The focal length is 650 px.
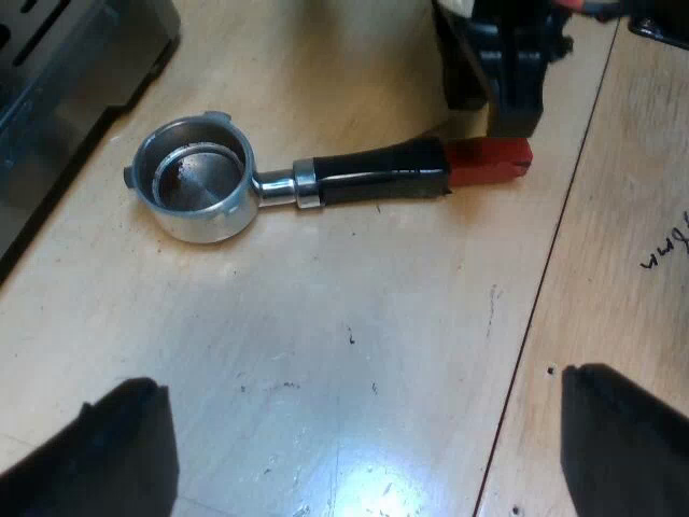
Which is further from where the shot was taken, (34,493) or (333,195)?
(333,195)

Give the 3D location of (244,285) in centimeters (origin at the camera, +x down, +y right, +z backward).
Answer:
(0.6, -5.6, -33.7)

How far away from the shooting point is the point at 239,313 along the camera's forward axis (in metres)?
0.330

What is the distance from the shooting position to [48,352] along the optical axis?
0.316m

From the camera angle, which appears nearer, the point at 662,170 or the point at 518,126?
the point at 518,126

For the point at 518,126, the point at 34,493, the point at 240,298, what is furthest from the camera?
the point at 240,298

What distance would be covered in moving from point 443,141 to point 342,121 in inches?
2.38

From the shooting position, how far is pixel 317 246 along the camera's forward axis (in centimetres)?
35.0

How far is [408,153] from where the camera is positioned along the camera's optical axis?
34.9cm

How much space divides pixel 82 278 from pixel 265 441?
0.127m

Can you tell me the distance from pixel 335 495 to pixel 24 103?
0.771ft

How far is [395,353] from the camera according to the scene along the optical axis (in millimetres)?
324

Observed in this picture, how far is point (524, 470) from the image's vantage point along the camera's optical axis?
0.993ft

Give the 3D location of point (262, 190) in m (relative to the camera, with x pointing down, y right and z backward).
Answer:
(-0.044, -0.048, -0.341)

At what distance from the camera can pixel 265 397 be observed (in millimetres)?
311

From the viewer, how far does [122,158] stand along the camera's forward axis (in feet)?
1.210

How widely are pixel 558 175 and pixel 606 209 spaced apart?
1.31 inches
